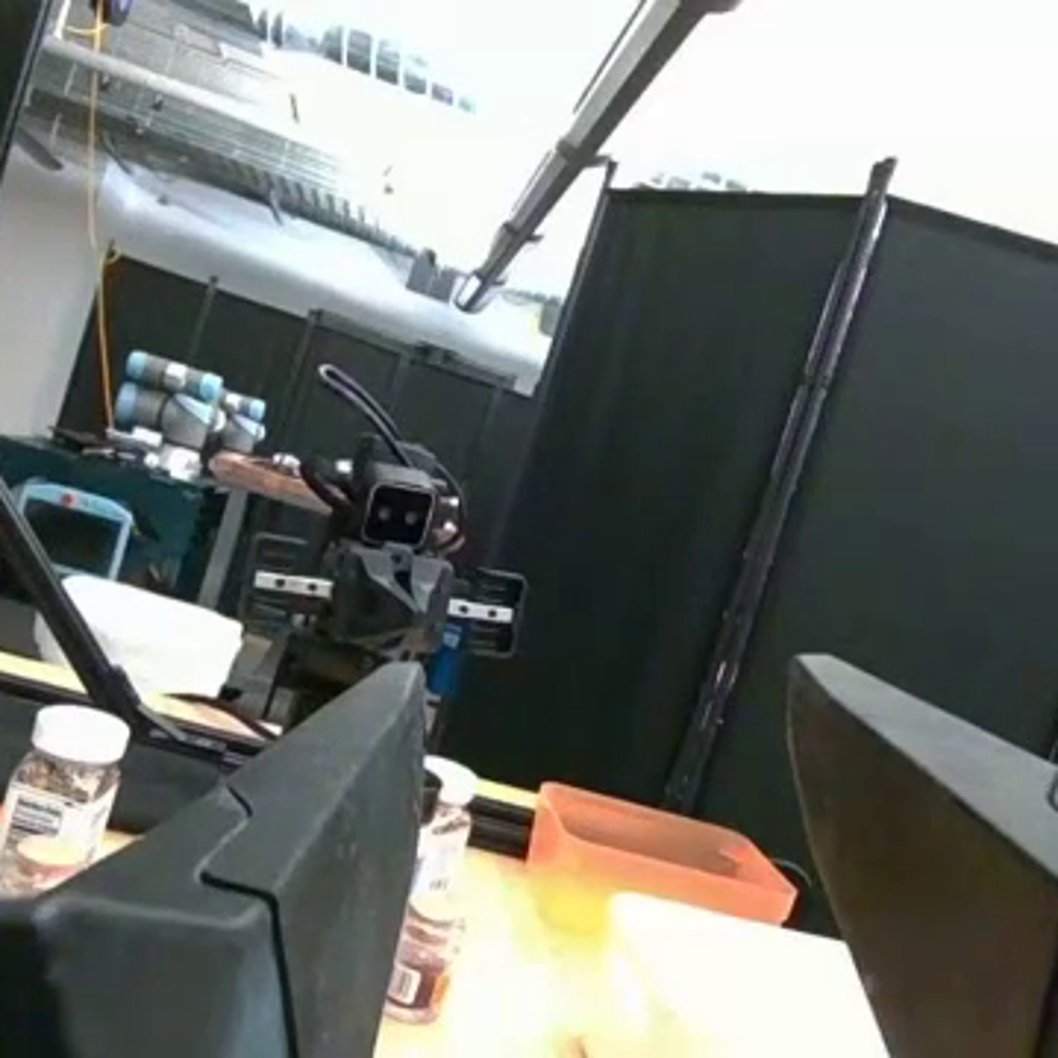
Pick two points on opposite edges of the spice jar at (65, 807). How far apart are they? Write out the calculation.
Real size ≈ 4.8 cm
Endpoints: (7, 792), (106, 819)
Size in the image = √((106 - 7)² + (819 - 792)²) = 103 px
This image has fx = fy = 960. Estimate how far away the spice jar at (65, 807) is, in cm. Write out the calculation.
Distance from the camera = focal length · real size / size in the image = 960 · 4.8 / 103 = 44.7 cm
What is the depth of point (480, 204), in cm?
416.6
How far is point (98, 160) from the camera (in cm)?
412.9
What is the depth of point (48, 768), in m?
0.460
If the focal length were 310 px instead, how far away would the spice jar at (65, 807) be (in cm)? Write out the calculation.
Distance from the camera = focal length · real size / size in the image = 310 · 4.8 / 103 = 14.4 cm
